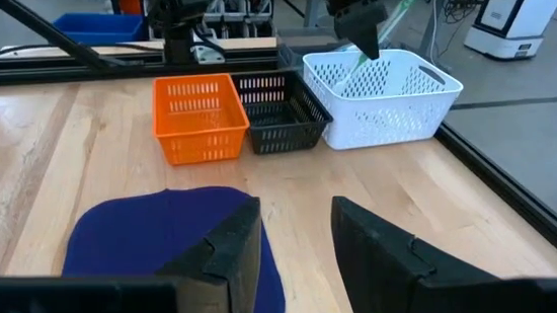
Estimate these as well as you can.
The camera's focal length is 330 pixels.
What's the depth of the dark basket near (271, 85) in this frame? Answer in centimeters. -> About 52.6 centimeters from the camera.
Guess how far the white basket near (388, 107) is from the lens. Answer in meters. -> Roughly 0.415 meters.
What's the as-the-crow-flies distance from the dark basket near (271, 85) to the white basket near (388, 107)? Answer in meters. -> Estimated: 0.190 meters.
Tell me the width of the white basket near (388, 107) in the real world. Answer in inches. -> Around 7.3 inches across.
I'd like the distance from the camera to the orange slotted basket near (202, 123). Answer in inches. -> The depth is 19.4 inches.
